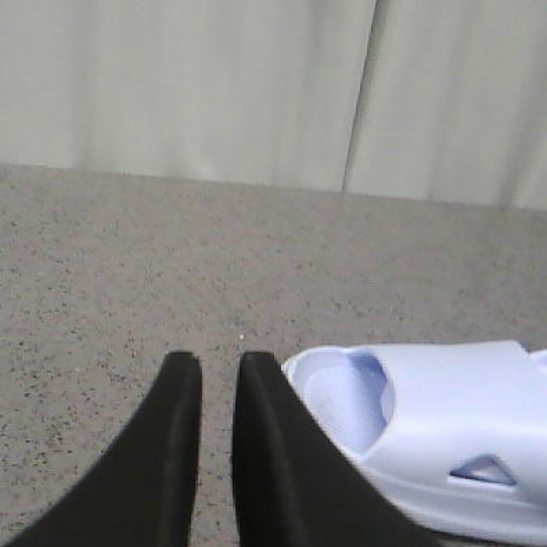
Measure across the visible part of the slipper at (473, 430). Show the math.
Physical size ≈ 9.0 cm
Edge pixels: (473, 344), (473, 536)
Size in the image = 536 − 344 = 192 px
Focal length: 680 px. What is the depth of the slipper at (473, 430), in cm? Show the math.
Depth = focal length × physical size / size in the image = 680 × 9.0 / 192 = 31.9 cm
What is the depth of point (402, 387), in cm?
31.3
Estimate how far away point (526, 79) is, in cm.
67.7
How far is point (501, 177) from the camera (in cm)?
72.1
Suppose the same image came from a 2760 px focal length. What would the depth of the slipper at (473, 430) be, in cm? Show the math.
Depth = focal length × physical size / size in the image = 2760 × 9.0 / 192 = 129.4 cm
